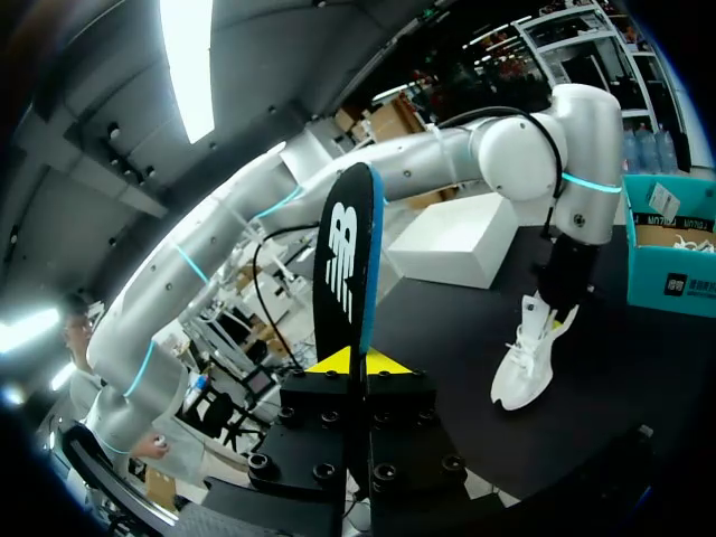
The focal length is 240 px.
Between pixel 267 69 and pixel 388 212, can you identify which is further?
pixel 388 212

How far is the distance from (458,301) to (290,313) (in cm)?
353.4

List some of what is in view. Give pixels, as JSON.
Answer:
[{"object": "black insole", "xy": [345, 263]}]

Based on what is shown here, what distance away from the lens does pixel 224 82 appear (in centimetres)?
216.2

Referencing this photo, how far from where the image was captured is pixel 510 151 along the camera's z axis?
19.0 cm

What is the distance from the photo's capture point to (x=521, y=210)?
6.495ft

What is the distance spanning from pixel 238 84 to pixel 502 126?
12.979ft

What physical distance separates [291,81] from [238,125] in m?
1.357

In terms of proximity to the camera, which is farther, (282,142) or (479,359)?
(282,142)

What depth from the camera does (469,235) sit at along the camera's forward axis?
1.951 feet

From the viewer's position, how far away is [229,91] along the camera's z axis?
246.1 centimetres

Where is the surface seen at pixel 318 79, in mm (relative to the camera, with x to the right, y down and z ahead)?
(-815, -3601, 3564)

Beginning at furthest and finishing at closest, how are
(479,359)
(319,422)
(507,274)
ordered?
(507,274), (479,359), (319,422)

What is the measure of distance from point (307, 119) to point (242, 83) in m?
2.214

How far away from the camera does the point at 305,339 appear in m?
2.789

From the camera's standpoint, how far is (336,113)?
4.474 meters

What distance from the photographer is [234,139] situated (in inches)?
154.69

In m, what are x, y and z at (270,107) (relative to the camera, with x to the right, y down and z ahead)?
(-1.864, -3.242, 3.895)
